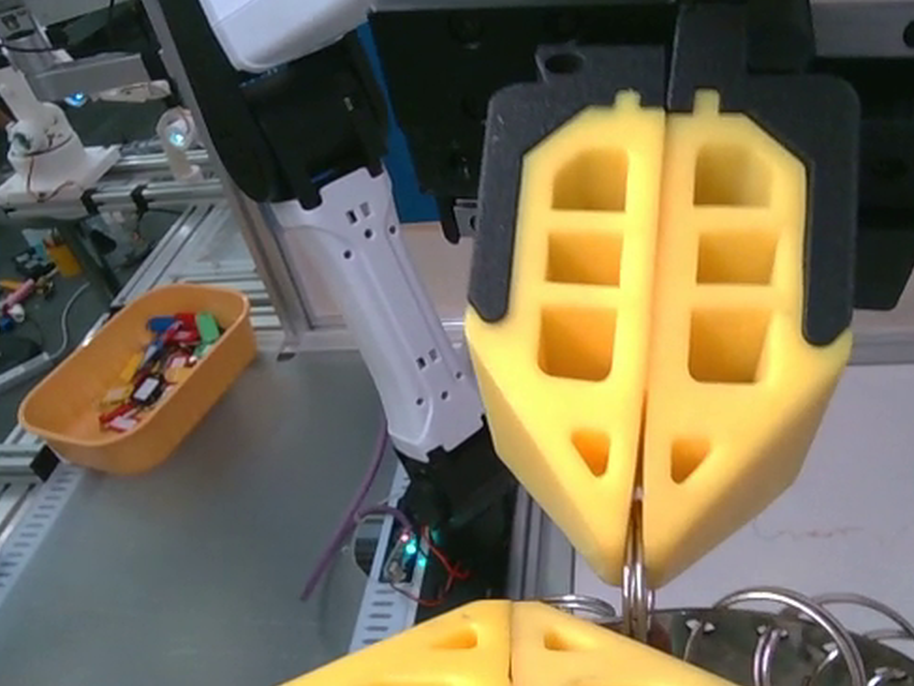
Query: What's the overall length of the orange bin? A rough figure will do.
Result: 0.25 meters
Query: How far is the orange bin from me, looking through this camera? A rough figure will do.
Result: 0.77 meters
